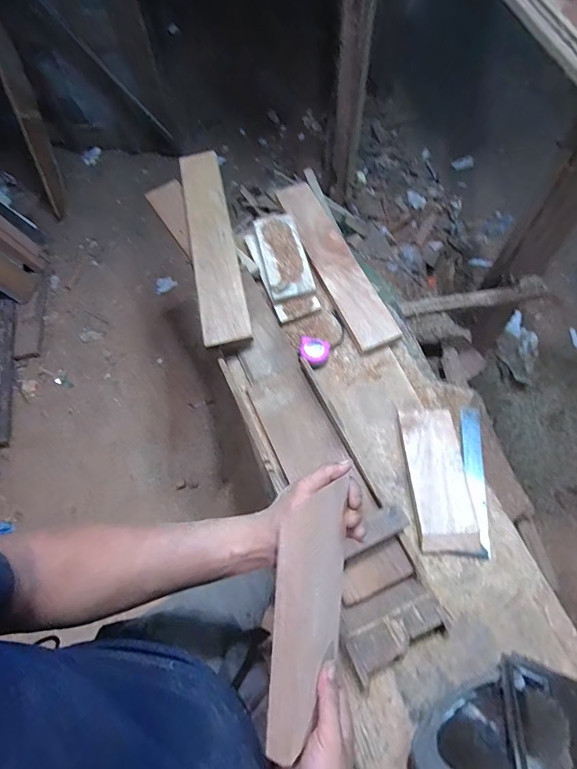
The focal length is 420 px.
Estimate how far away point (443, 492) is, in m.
0.774
